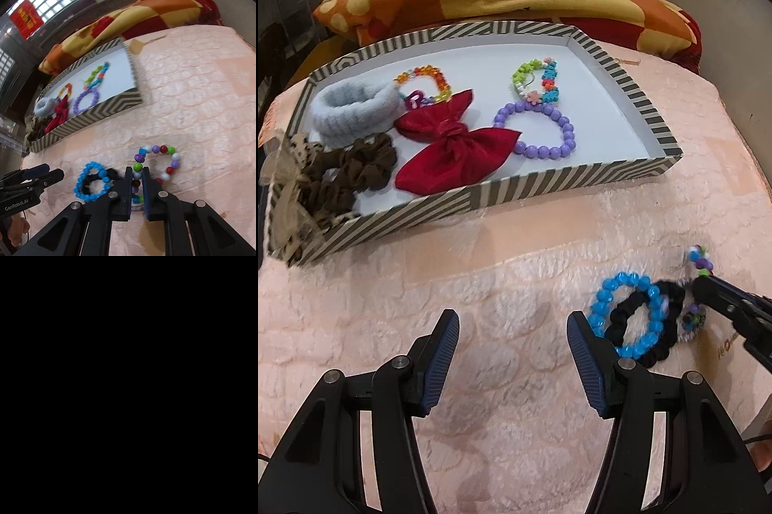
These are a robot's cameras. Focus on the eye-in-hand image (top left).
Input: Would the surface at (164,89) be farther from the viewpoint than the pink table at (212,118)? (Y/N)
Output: Y
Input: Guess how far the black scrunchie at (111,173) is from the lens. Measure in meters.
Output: about 0.141 meters
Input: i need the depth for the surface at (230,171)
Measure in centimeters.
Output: about 9.3 centimeters
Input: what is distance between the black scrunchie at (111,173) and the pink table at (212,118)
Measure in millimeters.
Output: about 147 millimeters
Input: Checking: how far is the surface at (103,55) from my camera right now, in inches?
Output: about 11.8 inches
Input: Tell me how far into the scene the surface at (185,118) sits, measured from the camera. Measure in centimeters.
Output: about 14.5 centimeters
